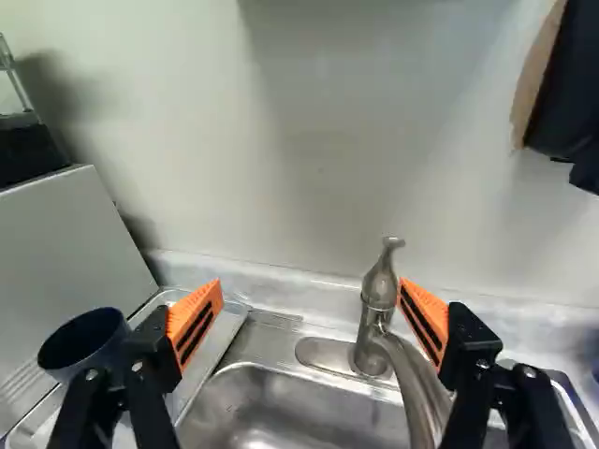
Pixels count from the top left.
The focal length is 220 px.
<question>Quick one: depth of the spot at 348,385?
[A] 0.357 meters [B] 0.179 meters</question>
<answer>[A] 0.357 meters</answer>
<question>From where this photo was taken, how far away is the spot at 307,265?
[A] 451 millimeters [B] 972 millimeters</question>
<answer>[A] 451 millimeters</answer>
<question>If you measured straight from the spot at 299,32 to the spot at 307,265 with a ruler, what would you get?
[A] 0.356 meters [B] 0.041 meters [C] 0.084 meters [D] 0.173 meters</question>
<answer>[A] 0.356 meters</answer>
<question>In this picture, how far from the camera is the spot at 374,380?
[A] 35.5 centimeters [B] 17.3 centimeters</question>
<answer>[A] 35.5 centimeters</answer>
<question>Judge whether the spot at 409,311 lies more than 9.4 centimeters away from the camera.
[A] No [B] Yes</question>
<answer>[B] Yes</answer>
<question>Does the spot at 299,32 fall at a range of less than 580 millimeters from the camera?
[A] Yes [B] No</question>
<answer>[A] Yes</answer>
